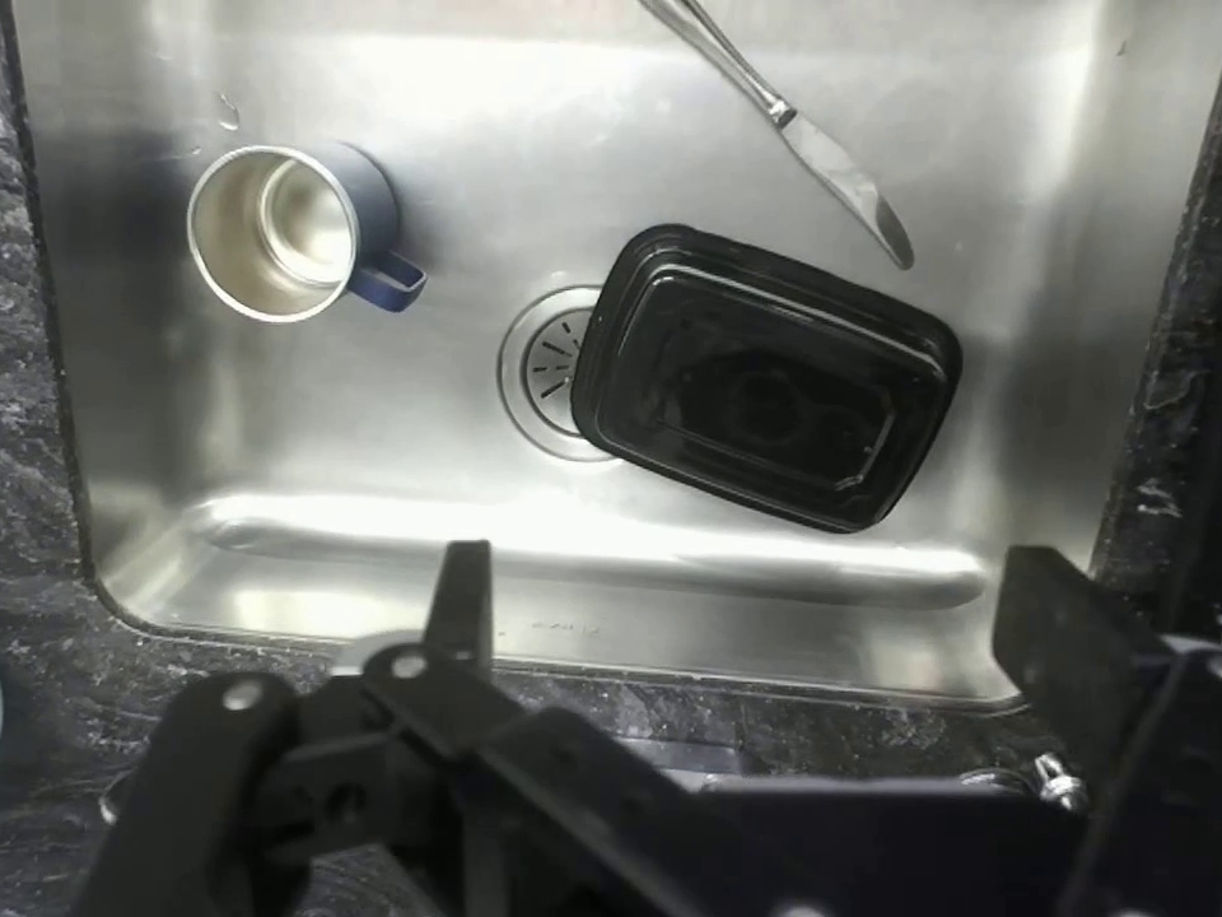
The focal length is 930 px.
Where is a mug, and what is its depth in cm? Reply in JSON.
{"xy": [293, 208], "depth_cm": 53.4}
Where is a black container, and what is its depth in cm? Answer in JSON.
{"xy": [763, 377], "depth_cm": 54.2}
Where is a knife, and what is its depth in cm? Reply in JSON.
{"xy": [825, 157], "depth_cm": 53.0}
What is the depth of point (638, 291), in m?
0.544
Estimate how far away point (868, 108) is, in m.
0.518
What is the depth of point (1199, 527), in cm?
42.0
